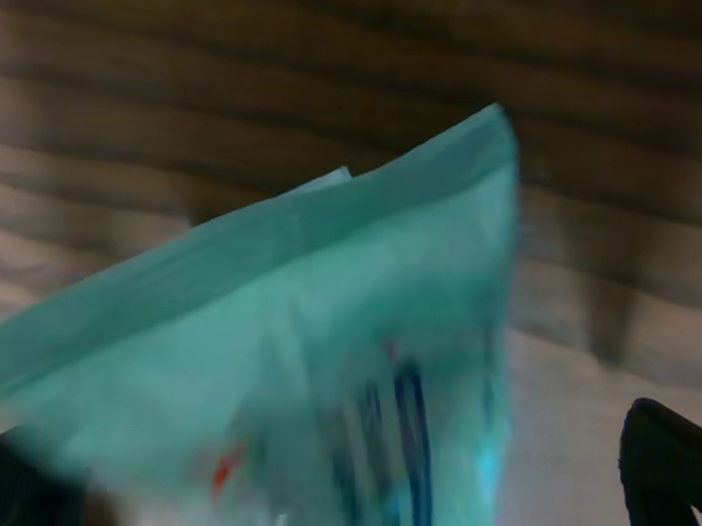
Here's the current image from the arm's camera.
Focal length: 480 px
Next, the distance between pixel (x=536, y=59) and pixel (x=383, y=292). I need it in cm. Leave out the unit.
5.0
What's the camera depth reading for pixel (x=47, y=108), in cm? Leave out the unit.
8.5
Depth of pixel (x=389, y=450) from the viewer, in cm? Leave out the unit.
6.6
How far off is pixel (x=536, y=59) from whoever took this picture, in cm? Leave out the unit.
8.2
